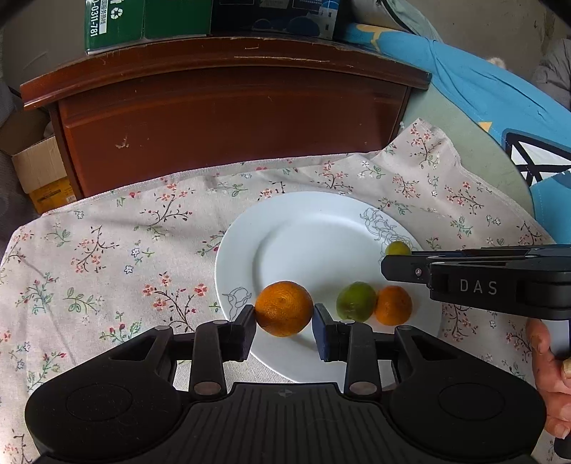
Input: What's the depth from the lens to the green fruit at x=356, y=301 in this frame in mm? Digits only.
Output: 186
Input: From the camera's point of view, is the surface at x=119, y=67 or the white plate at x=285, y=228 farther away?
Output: white plate at x=285, y=228
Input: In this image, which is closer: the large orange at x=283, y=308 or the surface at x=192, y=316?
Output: large orange at x=283, y=308
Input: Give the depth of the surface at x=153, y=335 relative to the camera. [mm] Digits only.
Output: 87
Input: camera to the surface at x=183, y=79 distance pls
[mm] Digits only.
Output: 196
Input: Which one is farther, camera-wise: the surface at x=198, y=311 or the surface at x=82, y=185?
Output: surface at x=82, y=185
